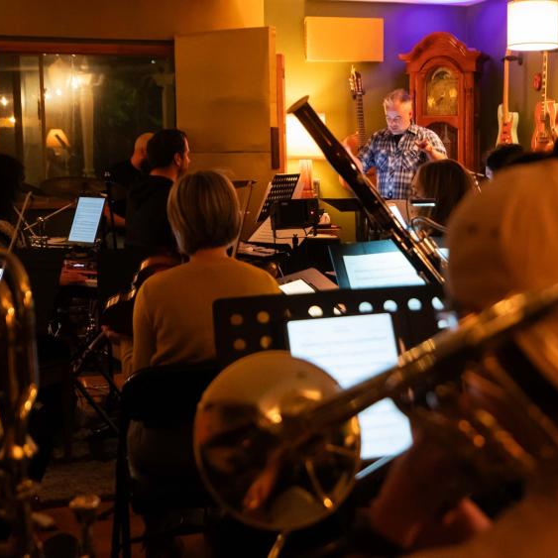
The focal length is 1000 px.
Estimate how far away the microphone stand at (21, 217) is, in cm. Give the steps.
Opposite edges: (26, 193), (12, 250)
Real span ~ 22.8 cm
Span in pixels = sqrt((26 - 12)**2 + (250 - 193)**2) = 59 px
Depth = focal length * real span / span in pixels = 1000 * 22.8 / 59 = 386.4 cm
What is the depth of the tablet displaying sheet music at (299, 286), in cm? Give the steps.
Opposite edges: (279, 288), (311, 286)
Real span ~ 9.0 cm
Span in pixels = sqrt((311 - 279)**2 + (288 - 286)**2) = 32 px
Depth = focal length * real span / span in pixels = 1000 * 9.0 / 32 = 281.2 cm
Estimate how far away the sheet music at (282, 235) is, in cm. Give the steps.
Opposite edges: (255, 230), (309, 232)
Real span ~ 32.1 cm
Span in pixels = sqrt((309 - 255)**2 + (232 - 230)**2) = 54 px
Depth = focal length * real span / span in pixels = 1000 * 32.1 / 54 = 594.4 cm
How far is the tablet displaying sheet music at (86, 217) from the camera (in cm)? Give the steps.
Opposite edges: (92, 196), (80, 244)
Real span ~ 27.2 cm
Span in pixels = sqrt((92 - 80)**2 + (244 - 196)**2) = 49 px
Depth = focal length * real span / span in pixels = 1000 * 27.2 / 49 = 555.1 cm
